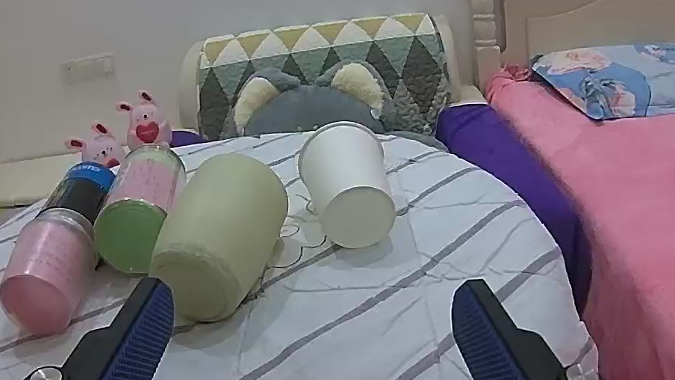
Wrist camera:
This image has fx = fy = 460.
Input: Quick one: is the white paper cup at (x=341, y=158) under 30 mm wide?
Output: no
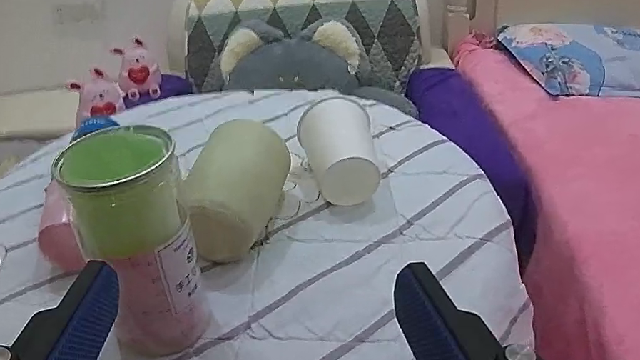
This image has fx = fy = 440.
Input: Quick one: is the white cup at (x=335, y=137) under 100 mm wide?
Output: yes
